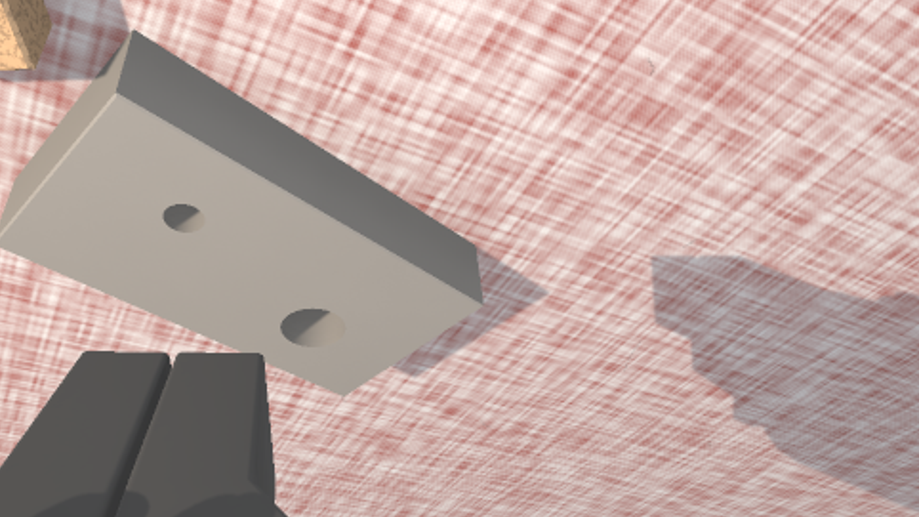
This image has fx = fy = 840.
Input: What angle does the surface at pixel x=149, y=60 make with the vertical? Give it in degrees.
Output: 0
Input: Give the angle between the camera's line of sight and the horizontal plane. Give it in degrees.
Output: 41
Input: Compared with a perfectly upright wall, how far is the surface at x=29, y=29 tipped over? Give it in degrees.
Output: 1
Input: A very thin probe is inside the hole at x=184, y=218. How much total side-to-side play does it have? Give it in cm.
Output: 0.9
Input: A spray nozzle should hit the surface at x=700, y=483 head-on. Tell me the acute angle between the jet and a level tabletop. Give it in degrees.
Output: 90
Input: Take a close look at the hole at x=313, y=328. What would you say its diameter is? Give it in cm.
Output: 1.6
